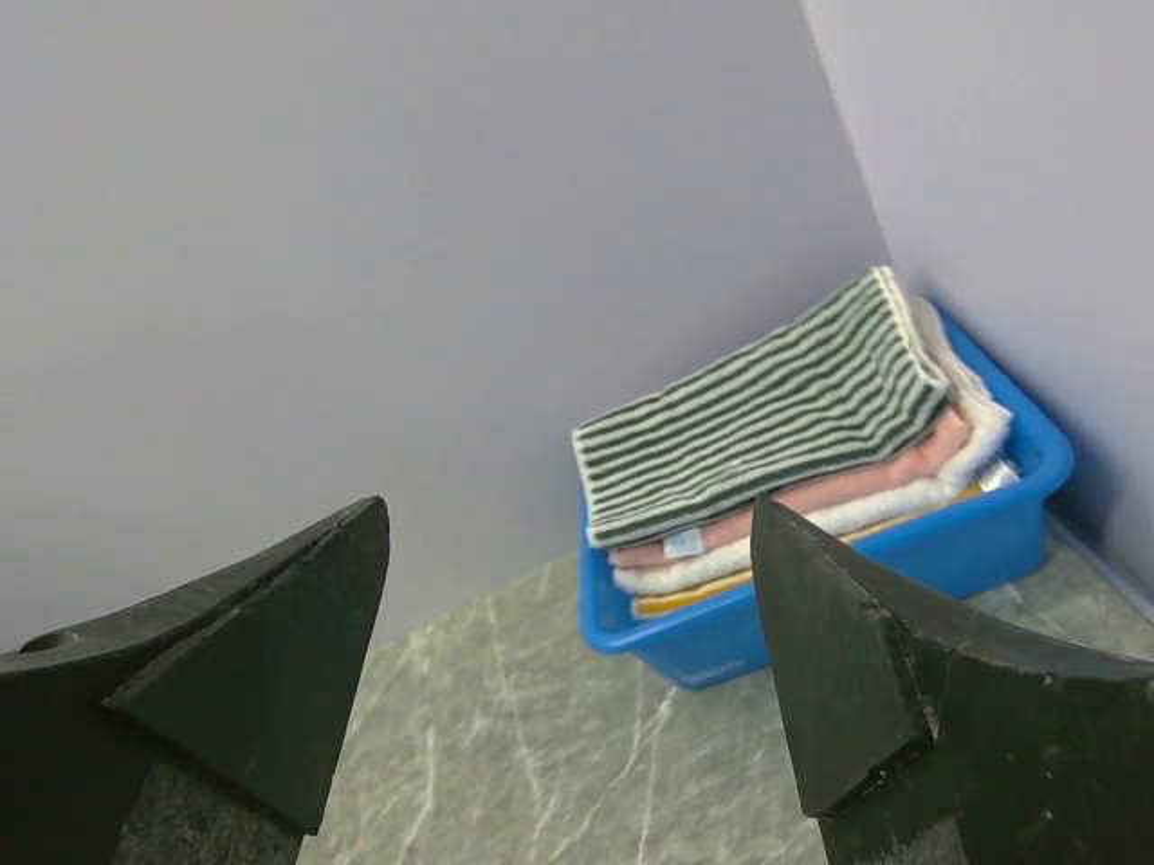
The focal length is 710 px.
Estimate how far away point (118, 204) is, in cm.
62.9
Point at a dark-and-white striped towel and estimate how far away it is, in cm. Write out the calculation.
Position in the image: (839, 388)
Edges: (588, 519), (918, 342)
Size in the image = √((918 - 588)² + (519 - 342)²) = 374 px
Physical size ≈ 33.2 cm
Distance from the camera = focal length × physical size / size in the image = 710 × 33.2 / 374 = 63.0 cm
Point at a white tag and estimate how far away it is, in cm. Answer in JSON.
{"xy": [682, 545], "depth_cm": 64.7}
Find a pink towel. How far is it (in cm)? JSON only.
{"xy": [924, 458], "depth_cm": 59.3}
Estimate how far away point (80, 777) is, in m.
0.062
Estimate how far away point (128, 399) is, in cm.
72.6
